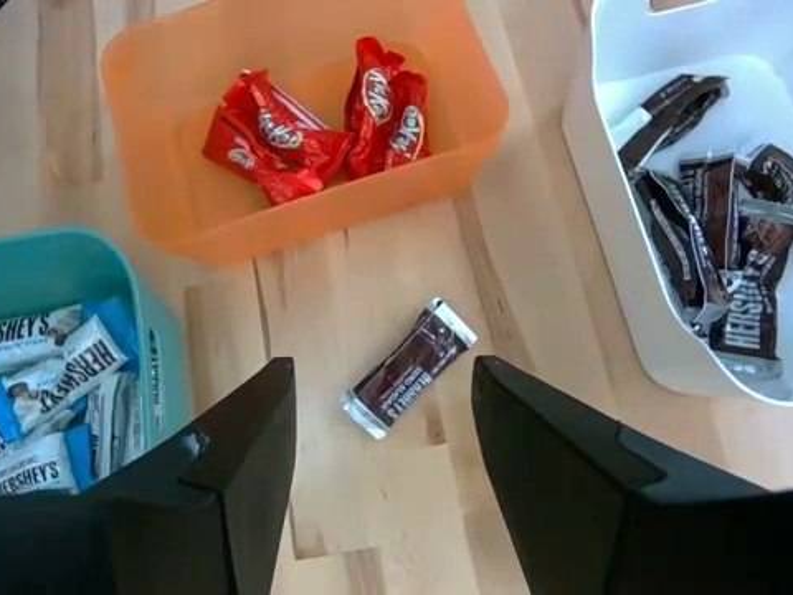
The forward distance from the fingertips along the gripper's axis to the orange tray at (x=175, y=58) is 0.23m.
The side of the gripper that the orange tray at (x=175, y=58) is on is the left.
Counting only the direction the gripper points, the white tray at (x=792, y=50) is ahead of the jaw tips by 0.22m.
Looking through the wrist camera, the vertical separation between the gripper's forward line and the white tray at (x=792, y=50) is 0.08m up.
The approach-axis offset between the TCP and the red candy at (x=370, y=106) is 0.22m.
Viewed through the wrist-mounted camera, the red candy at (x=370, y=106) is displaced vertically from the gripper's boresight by 0.05m up.
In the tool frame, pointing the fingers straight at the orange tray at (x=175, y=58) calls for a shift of 0.11m to the left and 0.07m up.
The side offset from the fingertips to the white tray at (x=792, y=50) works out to 0.23m to the right.
